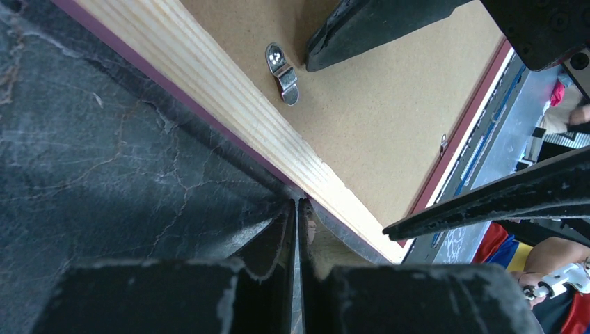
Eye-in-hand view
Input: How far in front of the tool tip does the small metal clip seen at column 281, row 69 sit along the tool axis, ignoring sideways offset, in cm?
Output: 1.5 cm
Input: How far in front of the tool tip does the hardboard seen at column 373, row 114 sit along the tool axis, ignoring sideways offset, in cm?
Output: 4.6 cm
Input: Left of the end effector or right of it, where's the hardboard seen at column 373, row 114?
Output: right
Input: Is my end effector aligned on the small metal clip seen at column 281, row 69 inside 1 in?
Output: no
